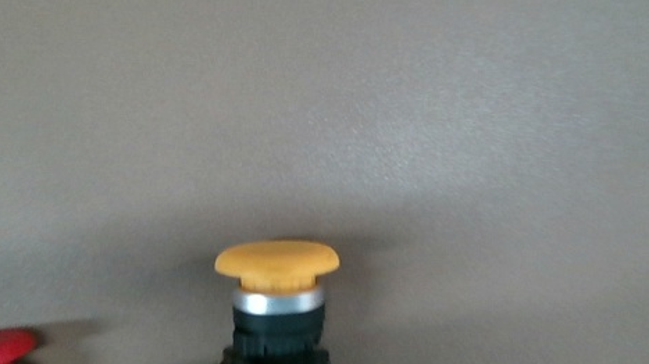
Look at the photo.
| the yellow button seen at (268, 267) size along longest axis | 4.0cm. |
